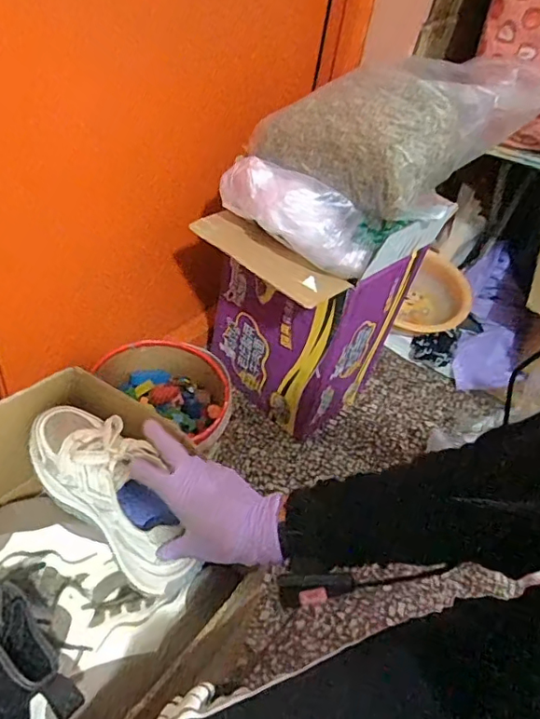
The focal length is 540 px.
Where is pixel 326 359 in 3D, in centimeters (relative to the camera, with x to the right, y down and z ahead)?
(9.7, 0.0, 91.8)

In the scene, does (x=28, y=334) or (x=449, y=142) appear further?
(x=28, y=334)

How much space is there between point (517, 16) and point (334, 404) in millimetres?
715

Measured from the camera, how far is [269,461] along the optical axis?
101.8cm

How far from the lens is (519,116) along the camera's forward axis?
800 millimetres

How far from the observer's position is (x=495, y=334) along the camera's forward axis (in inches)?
48.92

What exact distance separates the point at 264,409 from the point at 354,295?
384mm

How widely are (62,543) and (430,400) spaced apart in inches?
32.91

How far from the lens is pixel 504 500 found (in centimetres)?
67.6

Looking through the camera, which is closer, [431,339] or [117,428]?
[117,428]

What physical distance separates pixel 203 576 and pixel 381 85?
660 mm

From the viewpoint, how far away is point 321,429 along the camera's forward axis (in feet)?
3.554

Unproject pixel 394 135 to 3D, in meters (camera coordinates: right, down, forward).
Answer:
(0.156, -0.282, 0.665)

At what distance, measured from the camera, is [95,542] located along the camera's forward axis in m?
0.643

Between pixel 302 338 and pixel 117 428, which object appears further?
pixel 302 338

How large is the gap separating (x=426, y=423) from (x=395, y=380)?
0.430 ft

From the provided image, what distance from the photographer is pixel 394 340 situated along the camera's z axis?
1.290 m

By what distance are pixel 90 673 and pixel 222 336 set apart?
66.0 cm

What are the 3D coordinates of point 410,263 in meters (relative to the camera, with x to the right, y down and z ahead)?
(0.238, -0.164, 0.905)

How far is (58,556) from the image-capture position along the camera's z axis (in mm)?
634

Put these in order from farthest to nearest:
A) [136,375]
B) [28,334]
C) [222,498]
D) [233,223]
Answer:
[28,334]
[136,375]
[233,223]
[222,498]

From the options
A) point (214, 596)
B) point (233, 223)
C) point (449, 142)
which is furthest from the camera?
point (233, 223)

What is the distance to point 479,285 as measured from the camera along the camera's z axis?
132.4 centimetres
